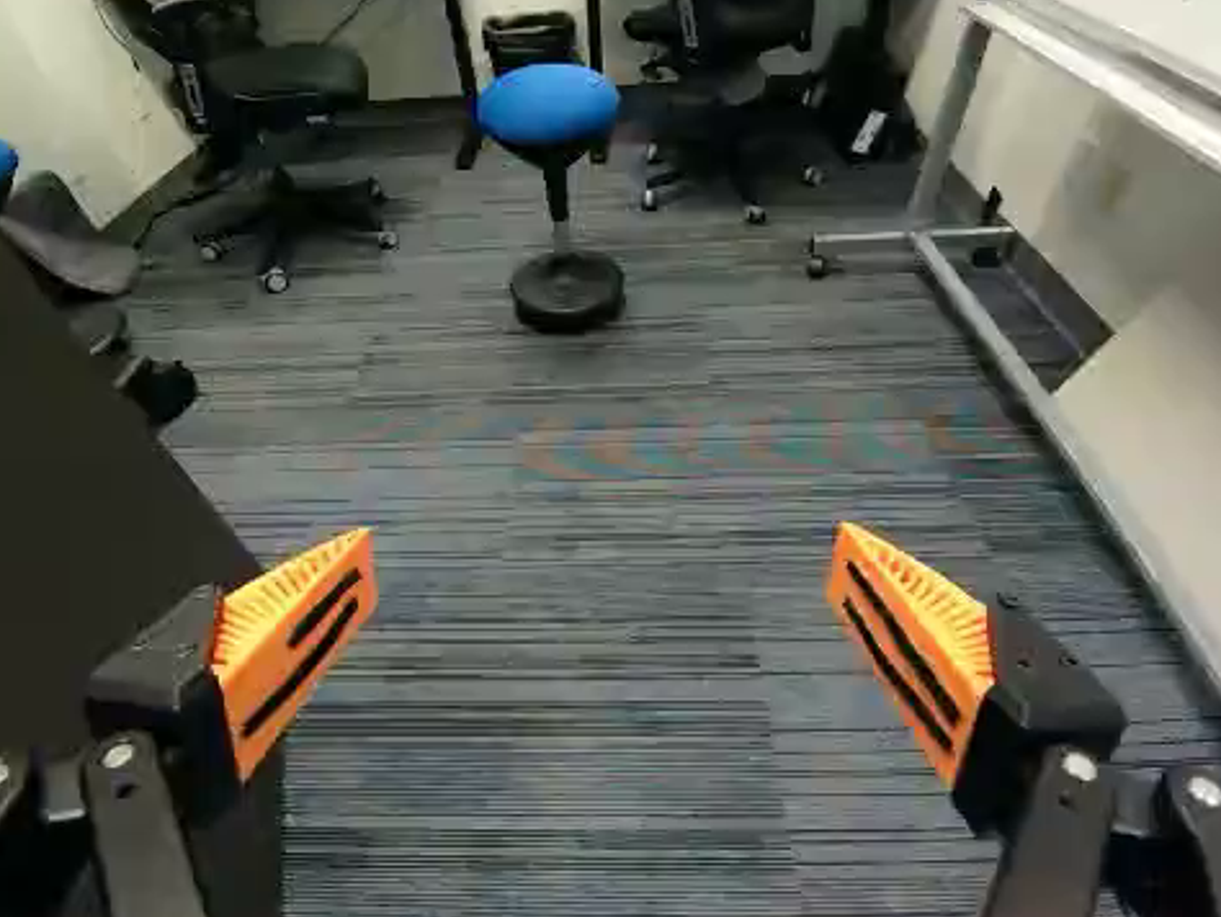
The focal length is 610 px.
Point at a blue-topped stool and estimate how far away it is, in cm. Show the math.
Location: (544, 112)
Endpoints: (548, 65), (555, 330)
Span in the image = sqrt((555 - 548)**2 + (330 - 65)**2) = 265 px
Actual span ~ 61.3 cm
Distance = focal length * actual span / span in the image = 610 * 61.3 / 265 = 141.1 cm
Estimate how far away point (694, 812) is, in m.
0.87
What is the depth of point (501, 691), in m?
1.01
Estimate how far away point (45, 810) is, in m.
0.10
